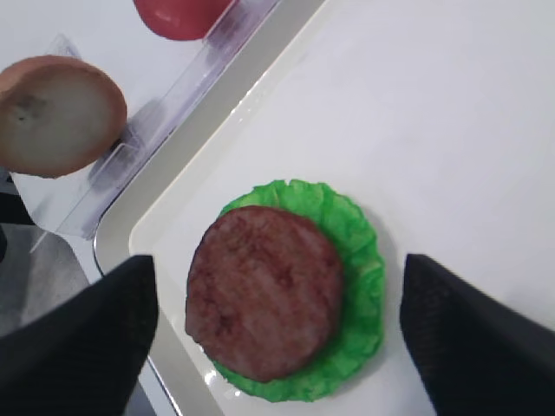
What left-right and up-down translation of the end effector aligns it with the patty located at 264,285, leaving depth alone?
Left by 7 millimetres; down by 51 millimetres.
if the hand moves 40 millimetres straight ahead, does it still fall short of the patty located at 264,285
Yes.
